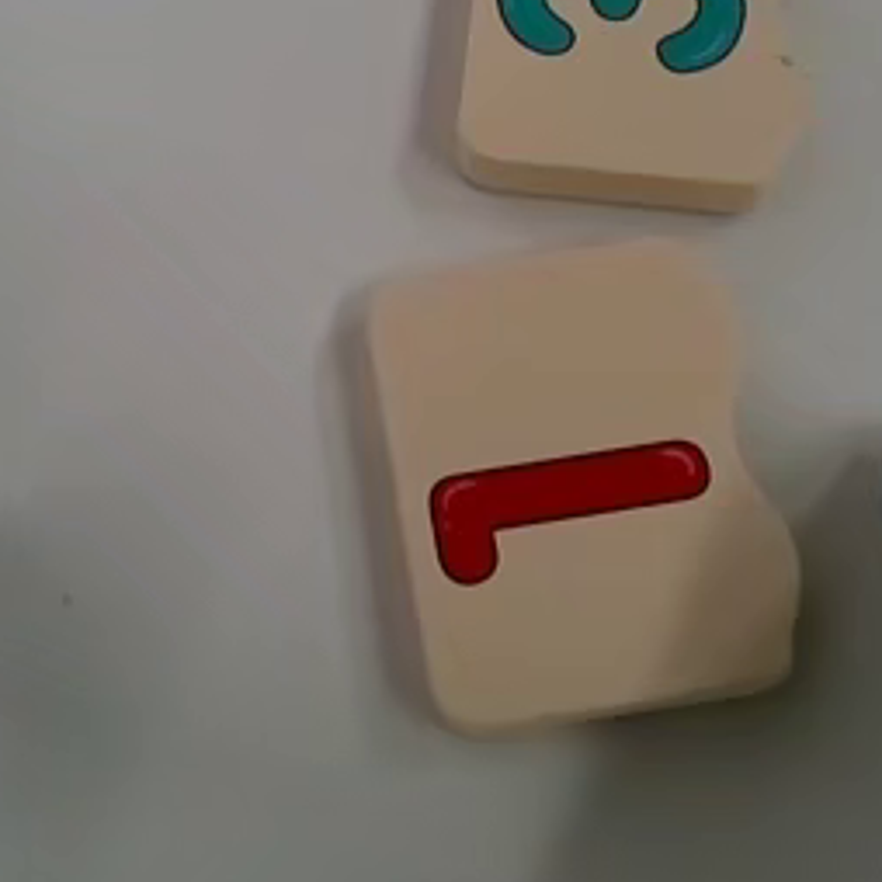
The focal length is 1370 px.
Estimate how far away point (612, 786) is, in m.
0.095
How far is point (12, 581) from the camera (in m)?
0.102
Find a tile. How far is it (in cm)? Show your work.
Position in the image: (598, 550)
Edge pixels: (545, 253), (628, 711)
Apparent span = √((628 − 545)² + (711 − 253)²) = 465 px
True span ≈ 3.5 cm
Distance = focal length × true span / apparent span = 1370 × 3.5 / 465 = 10.3 cm
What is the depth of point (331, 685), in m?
0.099
